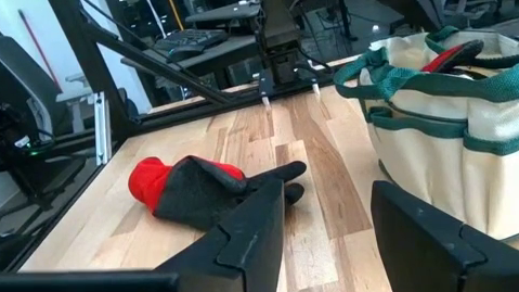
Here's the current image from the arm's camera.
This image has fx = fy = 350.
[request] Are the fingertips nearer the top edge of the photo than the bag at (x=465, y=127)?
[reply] nope
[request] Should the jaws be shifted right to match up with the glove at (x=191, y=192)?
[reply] nope
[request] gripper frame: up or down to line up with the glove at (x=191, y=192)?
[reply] down
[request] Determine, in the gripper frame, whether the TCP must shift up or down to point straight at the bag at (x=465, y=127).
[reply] down
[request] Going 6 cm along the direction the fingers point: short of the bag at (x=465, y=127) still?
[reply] yep
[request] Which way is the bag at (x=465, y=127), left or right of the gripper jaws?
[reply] right
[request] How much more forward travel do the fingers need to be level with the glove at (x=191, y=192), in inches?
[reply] 10.7 in
